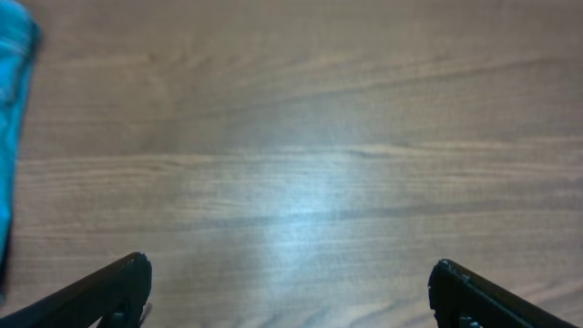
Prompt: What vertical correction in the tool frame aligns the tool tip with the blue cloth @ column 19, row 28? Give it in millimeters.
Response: Up by 65 mm

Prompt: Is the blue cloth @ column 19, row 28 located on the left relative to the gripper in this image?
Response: Yes

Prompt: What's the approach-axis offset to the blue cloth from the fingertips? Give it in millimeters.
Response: Around 242 mm

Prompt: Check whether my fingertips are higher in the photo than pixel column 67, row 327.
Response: Yes

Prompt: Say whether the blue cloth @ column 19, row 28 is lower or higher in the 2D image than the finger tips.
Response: Higher

